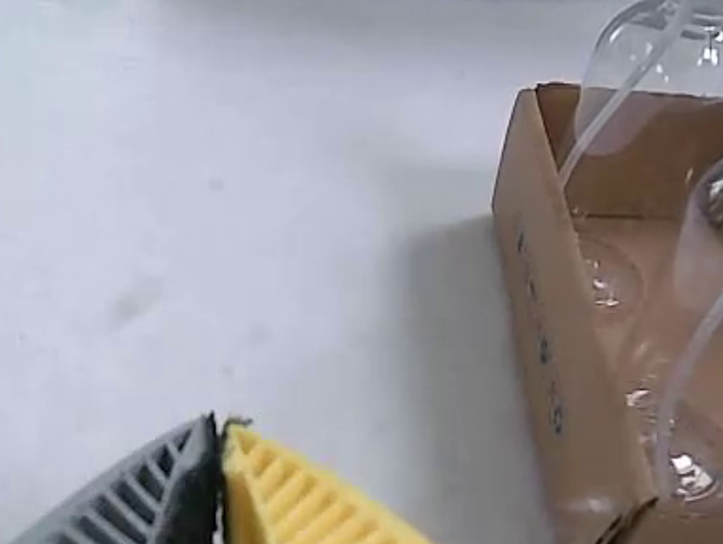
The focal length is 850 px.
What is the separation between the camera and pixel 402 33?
49.0 cm

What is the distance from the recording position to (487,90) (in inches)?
18.00

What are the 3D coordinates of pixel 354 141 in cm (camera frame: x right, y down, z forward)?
(-0.3, -6.3, 41.5)

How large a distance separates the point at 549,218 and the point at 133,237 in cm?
17.1

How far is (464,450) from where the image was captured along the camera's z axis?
0.972ft

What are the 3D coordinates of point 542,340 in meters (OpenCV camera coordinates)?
(0.060, 0.023, 0.293)

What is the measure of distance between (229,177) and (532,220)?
145mm

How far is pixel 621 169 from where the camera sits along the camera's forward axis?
1.198 feet

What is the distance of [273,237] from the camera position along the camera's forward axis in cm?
36.1

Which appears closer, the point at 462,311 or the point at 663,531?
the point at 663,531

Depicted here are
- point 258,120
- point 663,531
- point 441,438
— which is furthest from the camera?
point 258,120

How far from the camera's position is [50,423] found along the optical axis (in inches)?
11.30

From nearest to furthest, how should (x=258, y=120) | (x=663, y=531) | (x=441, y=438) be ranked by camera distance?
(x=663, y=531) < (x=441, y=438) < (x=258, y=120)

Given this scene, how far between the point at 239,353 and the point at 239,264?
4.7 cm

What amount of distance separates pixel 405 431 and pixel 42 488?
0.122 meters

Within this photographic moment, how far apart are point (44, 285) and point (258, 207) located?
0.097 metres

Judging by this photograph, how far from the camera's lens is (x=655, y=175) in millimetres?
367

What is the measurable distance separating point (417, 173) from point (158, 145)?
12.3 cm

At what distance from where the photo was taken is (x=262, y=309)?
331 millimetres

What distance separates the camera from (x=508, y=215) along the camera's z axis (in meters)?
0.350

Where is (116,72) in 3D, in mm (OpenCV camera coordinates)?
(-129, -105, 440)

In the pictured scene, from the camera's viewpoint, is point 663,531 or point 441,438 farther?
point 441,438

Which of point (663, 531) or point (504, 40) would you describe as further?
point (504, 40)
